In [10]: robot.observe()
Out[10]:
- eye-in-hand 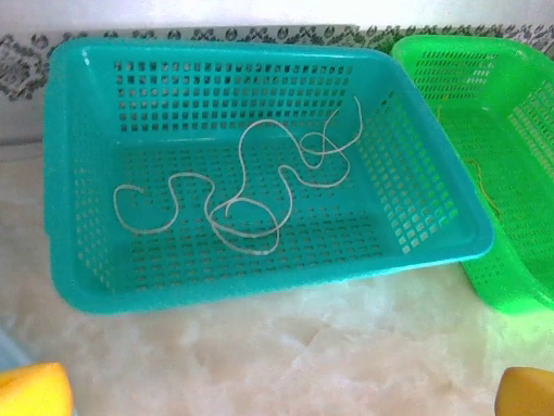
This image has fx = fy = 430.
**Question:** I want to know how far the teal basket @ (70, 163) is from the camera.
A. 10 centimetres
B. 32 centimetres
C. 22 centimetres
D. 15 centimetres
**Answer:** B. 32 centimetres

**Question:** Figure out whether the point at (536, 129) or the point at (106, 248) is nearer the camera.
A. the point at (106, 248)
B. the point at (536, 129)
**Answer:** A. the point at (106, 248)

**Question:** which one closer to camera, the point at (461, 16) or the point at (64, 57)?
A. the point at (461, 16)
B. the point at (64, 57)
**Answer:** B. the point at (64, 57)

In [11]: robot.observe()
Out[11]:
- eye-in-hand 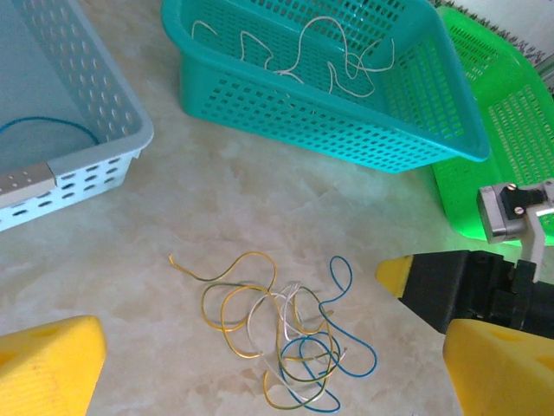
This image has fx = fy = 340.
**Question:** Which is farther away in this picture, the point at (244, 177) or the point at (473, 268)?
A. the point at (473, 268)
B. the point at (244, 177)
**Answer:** B. the point at (244, 177)

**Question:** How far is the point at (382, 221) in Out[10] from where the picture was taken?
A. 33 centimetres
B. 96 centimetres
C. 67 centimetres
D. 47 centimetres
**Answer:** D. 47 centimetres

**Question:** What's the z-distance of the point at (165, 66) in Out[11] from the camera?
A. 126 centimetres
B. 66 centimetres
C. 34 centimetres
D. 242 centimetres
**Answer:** C. 34 centimetres

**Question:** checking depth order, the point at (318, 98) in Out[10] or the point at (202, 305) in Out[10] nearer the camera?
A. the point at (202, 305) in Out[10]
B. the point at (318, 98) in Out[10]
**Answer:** A. the point at (202, 305) in Out[10]

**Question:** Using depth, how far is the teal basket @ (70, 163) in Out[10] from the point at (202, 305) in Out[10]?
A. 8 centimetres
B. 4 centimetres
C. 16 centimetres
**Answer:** C. 16 centimetres

